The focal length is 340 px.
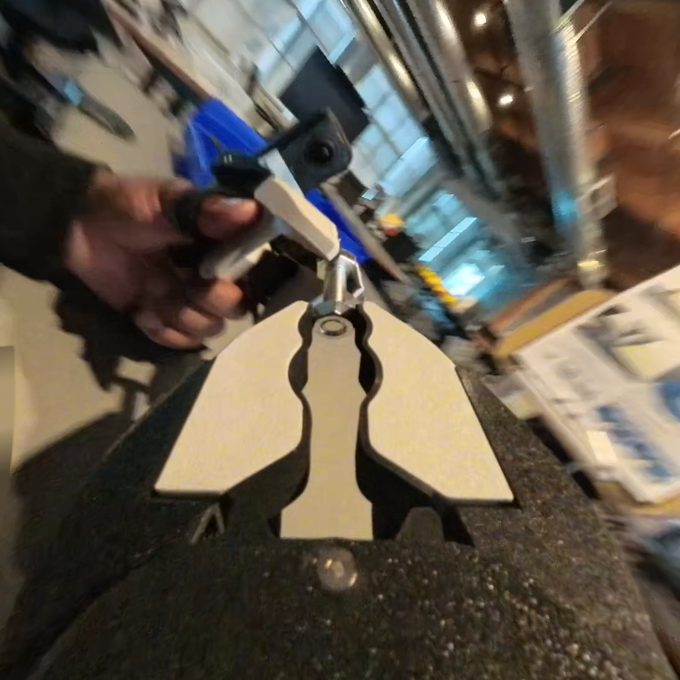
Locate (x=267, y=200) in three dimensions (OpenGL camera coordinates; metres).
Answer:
(-0.033, 0.063, -0.153)

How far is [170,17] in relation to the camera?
1.649 m

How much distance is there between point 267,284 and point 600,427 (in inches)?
23.90

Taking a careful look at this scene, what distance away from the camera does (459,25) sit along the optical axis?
4.276 metres

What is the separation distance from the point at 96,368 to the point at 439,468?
0.199 m

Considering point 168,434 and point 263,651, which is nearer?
point 263,651

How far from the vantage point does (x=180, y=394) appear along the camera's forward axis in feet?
0.268

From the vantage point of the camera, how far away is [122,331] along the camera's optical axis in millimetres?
222

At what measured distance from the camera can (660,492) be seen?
0.504m

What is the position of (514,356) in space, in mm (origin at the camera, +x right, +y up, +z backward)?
(329, -30, -662)

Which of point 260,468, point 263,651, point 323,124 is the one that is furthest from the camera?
point 323,124

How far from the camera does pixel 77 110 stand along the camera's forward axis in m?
0.376

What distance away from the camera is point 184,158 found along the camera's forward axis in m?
0.525

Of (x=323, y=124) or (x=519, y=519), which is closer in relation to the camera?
(x=519, y=519)

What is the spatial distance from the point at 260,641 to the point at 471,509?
0.038 m

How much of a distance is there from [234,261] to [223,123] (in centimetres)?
51.3

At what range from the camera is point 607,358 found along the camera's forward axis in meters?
0.602

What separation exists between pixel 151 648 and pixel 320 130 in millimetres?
268

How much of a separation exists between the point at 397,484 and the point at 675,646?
1.873m

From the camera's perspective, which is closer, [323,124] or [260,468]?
[260,468]

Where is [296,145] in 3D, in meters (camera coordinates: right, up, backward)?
(-0.032, 0.140, -0.240)

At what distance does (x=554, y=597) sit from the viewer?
48 mm

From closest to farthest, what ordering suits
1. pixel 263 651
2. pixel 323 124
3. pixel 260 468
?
pixel 263 651 < pixel 260 468 < pixel 323 124
